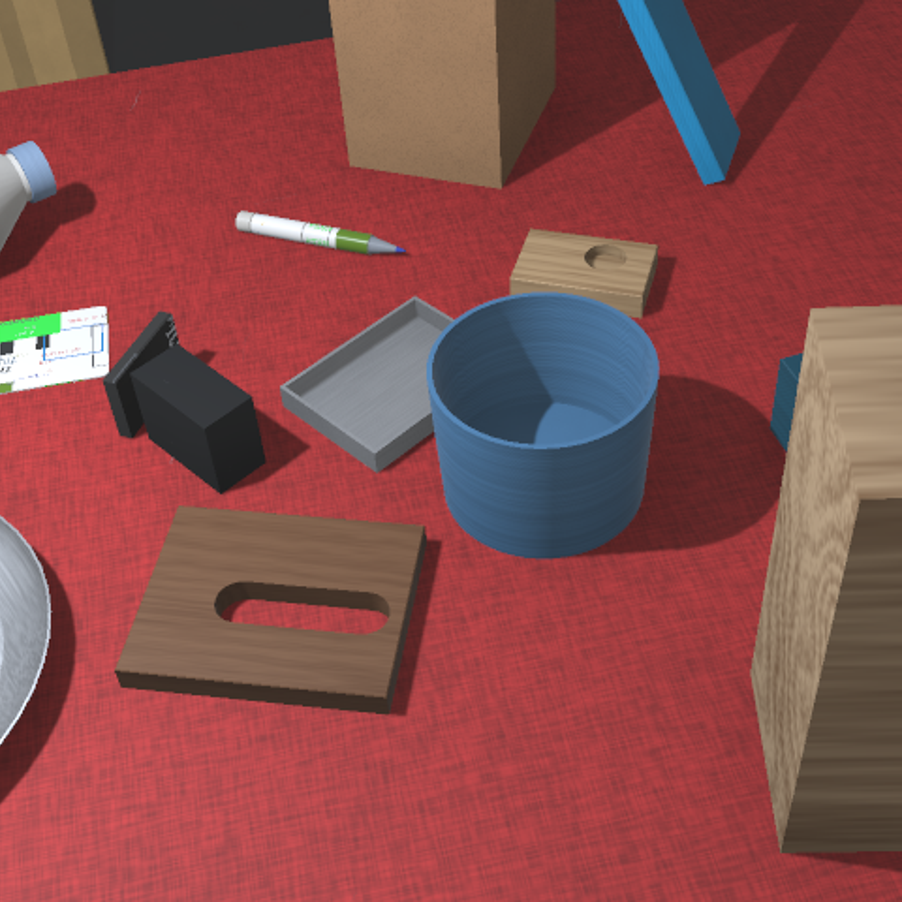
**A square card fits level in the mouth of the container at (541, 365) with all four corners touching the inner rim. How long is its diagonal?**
9 cm

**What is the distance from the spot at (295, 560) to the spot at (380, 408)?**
10 cm

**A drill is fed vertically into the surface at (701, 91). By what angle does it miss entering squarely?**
63 degrees

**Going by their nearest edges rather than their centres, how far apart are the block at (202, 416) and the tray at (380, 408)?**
3 cm

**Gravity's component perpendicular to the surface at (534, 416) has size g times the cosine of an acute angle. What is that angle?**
0 degrees

